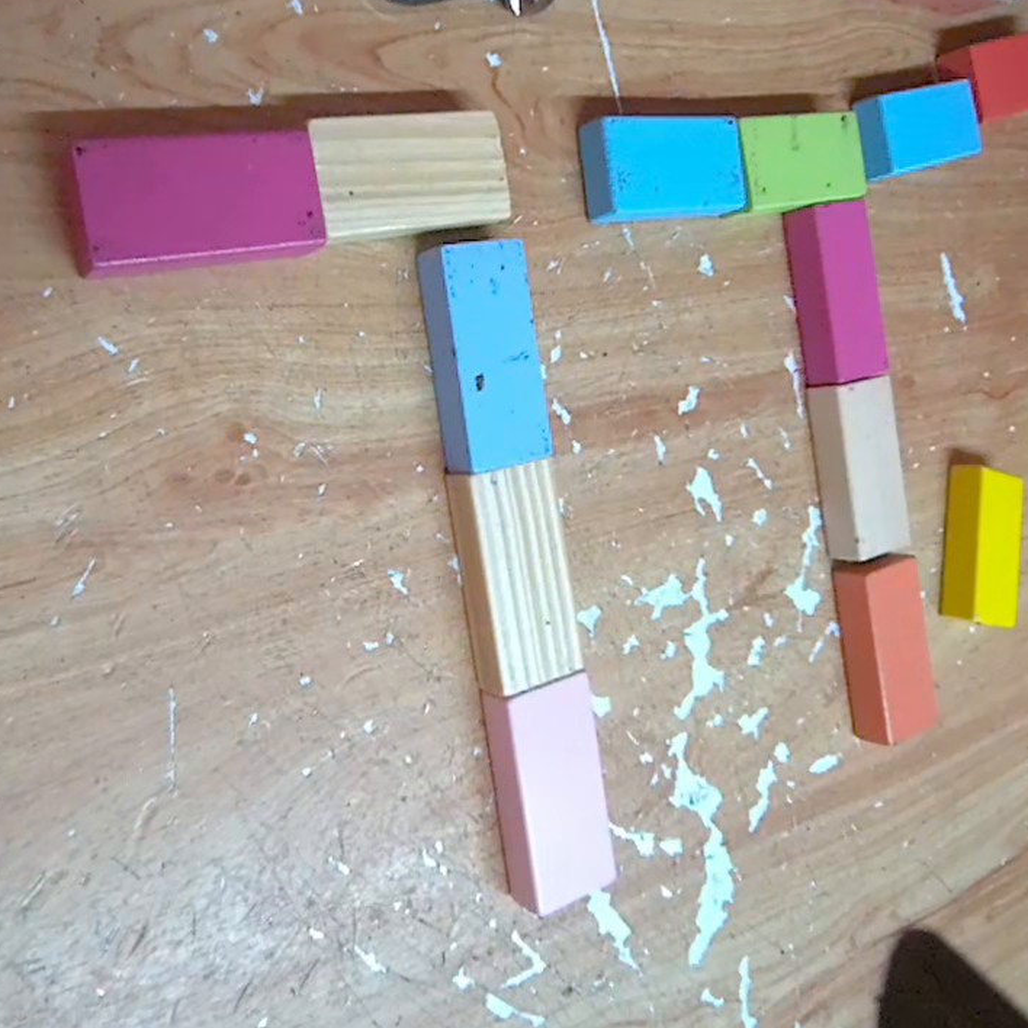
The object referred to as the pale pink block at (537, 729) is roughly 6.1 centimetres long.
Of the blue block at (469, 275) and the yellow block at (983, 492), the camera is farther from the yellow block.
The width across the blue block at (469, 275) works out to 3.1 centimetres.
A string stretched from the yellow block at (983, 492) to the blue block at (469, 275) would measure 24.4 centimetres.
